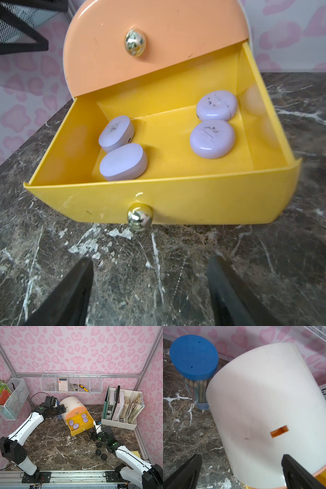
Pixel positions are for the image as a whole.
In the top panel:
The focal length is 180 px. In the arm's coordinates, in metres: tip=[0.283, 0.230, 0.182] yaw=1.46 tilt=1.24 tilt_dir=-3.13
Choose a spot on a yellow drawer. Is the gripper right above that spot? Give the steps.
Yellow drawer: at (171, 203)
Where the gripper would land: (196, 312)
Gap right in the picture ≈ 0.009 m (as if seen from straight overhead; perspective puts the point's pixel left of the landing spot)
Gap up in the picture ≈ 0.051 m
Picture right, in the arm's axes = (cos(yaw), sin(yaw)) = (cos(1.46), sin(1.46)) = (0.111, 0.994)
Picture up, in the arm's axes = (-sin(yaw), cos(yaw)) = (-0.994, 0.111)
Move = gap right * picture right + gap up * picture up = 0.009 * (0.111, 0.994) + 0.051 * (-0.994, 0.111) = (-0.050, 0.015) m
Goal = tip + move = (0.283, 0.230) + (-0.050, 0.015) = (0.233, 0.245) m
Distance to move = sqrt((-0.050)^2 + 0.015^2) = 0.052 m
Lined up (within 0.02 m)? 0.052 >= 0.02, so no
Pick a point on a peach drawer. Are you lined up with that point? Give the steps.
Peach drawer: at (143, 56)
Where the gripper would land: (196, 312)
Gap right in the picture ≈ 0.004 m
Gap up in the picture ≈ 0.189 m
Picture right, in the arm's axes = (cos(yaw), sin(yaw)) = (cos(1.46), sin(1.46)) = (0.111, 0.994)
Picture up, in the arm's axes = (-sin(yaw), cos(yaw)) = (-0.994, 0.111)
Move = gap right * picture right + gap up * picture up = 0.004 * (0.111, 0.994) + 0.189 * (-0.994, 0.111) = (-0.187, 0.025) m
Goal = tip + move = (0.283, 0.230) + (-0.187, 0.025) = (0.096, 0.255) m
Distance to move = sqrt((-0.187)^2 + 0.025^2) = 0.189 m
Lined up (within 0.02 m)? 0.189 >= 0.02, so no
